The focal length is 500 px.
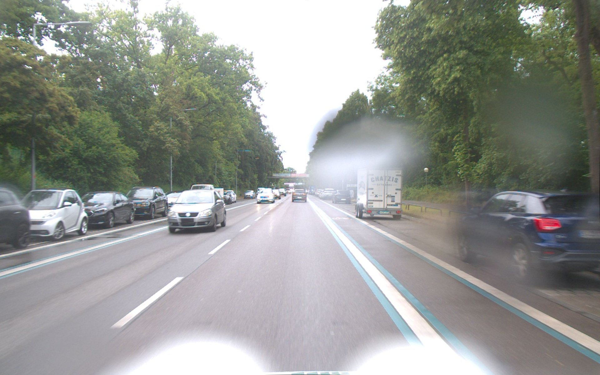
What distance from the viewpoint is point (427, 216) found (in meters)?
24.3

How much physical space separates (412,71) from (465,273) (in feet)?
44.9

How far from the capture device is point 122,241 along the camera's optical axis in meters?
14.9

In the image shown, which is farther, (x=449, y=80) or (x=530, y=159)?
(x=530, y=159)

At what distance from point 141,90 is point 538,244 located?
38061 mm

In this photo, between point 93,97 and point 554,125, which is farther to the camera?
point 93,97

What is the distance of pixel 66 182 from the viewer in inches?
1069

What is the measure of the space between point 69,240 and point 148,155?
982 inches

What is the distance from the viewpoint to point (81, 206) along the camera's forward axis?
57.0 feet

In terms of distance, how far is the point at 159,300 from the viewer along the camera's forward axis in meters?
6.58

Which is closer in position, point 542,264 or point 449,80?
point 542,264

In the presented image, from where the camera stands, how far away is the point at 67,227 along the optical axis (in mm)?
16172

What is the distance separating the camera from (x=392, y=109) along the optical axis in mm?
44812

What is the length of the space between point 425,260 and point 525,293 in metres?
3.46

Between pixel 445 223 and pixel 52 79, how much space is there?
17.3m

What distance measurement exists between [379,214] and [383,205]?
461 mm

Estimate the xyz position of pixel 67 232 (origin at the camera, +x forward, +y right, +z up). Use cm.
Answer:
(1621, -763, -145)

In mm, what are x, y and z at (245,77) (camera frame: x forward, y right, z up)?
(52895, -6216, 10658)

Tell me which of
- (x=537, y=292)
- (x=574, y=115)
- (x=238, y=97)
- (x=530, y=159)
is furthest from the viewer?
(x=238, y=97)

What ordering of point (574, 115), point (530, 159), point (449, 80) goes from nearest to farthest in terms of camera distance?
point (449, 80)
point (574, 115)
point (530, 159)

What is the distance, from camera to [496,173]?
30897mm

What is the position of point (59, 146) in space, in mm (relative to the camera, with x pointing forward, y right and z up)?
(22202, -10779, 1591)

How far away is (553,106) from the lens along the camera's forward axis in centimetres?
2972
